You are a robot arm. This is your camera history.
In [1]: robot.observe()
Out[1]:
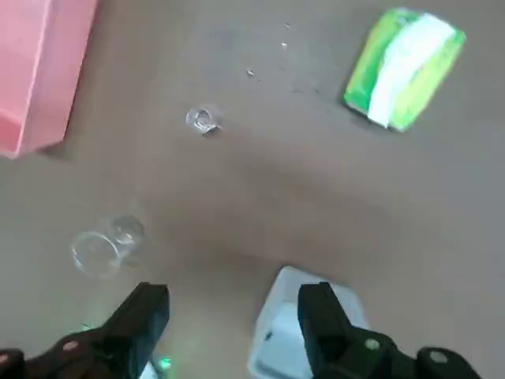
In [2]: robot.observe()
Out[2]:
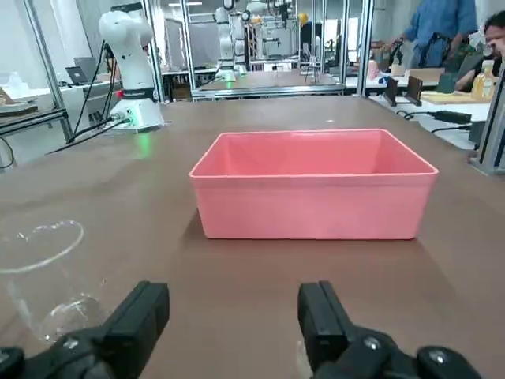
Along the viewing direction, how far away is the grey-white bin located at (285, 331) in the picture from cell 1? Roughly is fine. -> Depth: 57 cm.
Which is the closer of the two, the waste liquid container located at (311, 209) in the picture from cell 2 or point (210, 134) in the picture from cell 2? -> The waste liquid container located at (311, 209) in the picture from cell 2, I think.
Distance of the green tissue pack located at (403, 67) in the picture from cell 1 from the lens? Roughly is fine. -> That's 36 cm.
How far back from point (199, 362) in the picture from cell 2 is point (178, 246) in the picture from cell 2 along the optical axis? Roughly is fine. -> It's 17 cm deeper.
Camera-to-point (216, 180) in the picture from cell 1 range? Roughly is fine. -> 52 cm or so.
